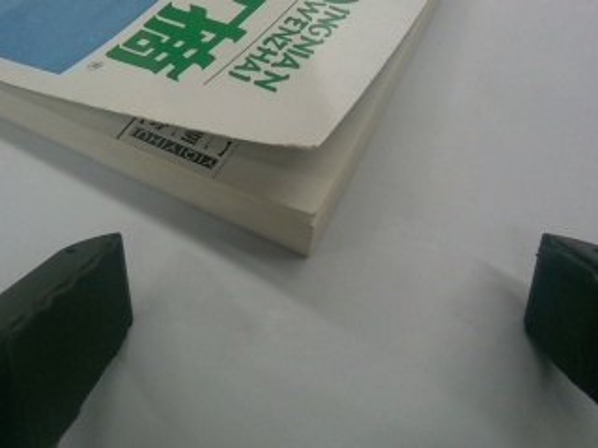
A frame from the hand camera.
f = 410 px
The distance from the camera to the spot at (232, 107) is 85 millimetres.
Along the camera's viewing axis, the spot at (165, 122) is 83 millimetres out.
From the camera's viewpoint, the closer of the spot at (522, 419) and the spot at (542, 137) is the spot at (522, 419).
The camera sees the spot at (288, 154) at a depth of 94 millimetres.
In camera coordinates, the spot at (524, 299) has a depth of 98 millimetres.
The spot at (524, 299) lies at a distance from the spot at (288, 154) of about 66 millimetres.
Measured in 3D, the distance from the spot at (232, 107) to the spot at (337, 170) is 27 millimetres.
